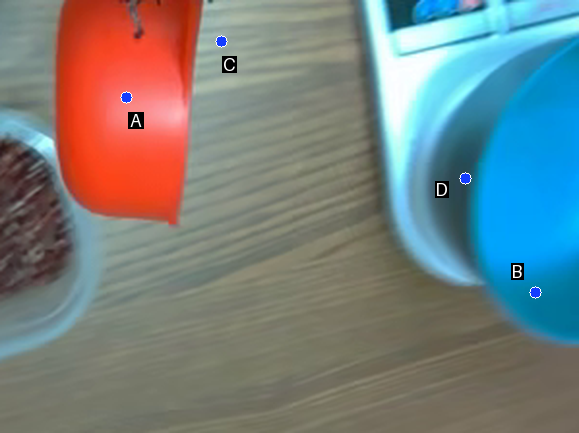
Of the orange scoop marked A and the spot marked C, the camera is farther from the spot marked C.
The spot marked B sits 392 millimeters from the camera.
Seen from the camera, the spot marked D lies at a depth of 327 millimeters.
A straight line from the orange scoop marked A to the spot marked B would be 328 millimeters long.
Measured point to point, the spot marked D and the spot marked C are 150 millimeters apart.
